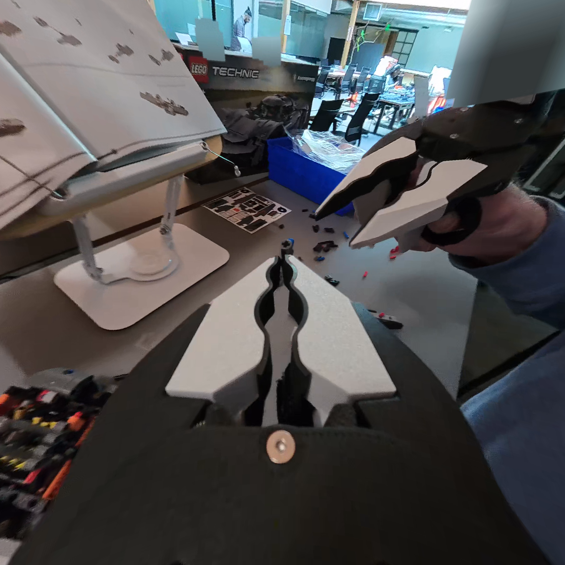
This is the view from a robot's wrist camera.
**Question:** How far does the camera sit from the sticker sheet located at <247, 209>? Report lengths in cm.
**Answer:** 57 centimeters.

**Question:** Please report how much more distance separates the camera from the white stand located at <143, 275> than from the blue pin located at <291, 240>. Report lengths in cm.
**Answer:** 22 centimeters.

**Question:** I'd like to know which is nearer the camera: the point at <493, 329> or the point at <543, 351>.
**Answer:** The point at <543, 351>.

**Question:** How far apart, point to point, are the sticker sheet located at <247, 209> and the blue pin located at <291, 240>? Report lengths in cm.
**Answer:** 45 centimeters.

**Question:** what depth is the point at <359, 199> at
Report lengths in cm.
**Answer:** 20 centimeters.

